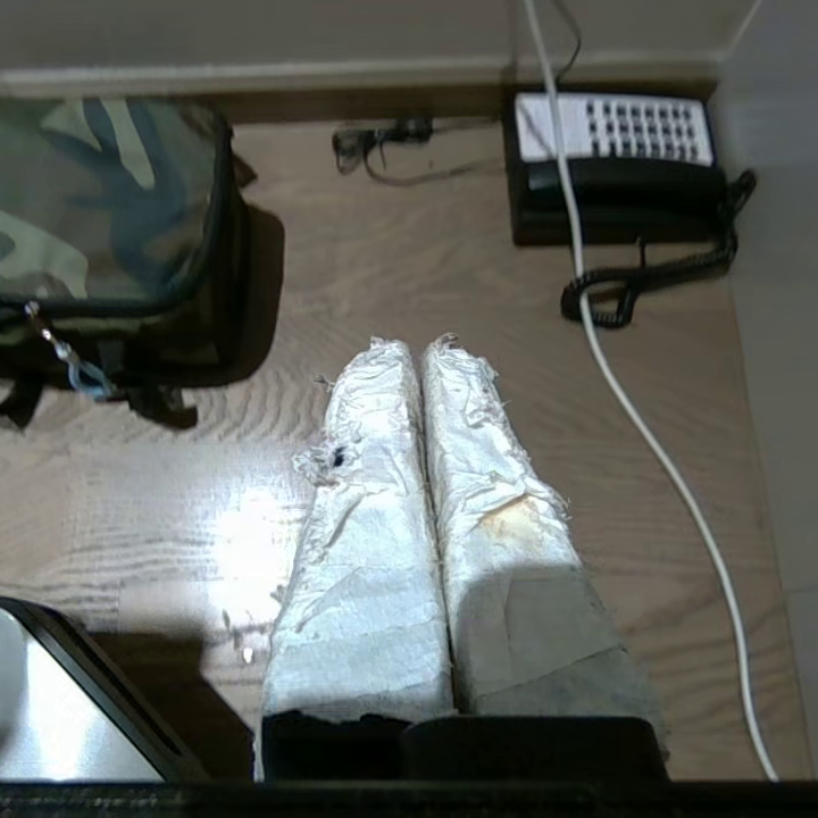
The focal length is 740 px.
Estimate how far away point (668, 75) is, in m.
0.754
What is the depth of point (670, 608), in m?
0.655
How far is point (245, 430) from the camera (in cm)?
71.6
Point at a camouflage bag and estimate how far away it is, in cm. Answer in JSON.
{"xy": [39, 236], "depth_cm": 58.5}
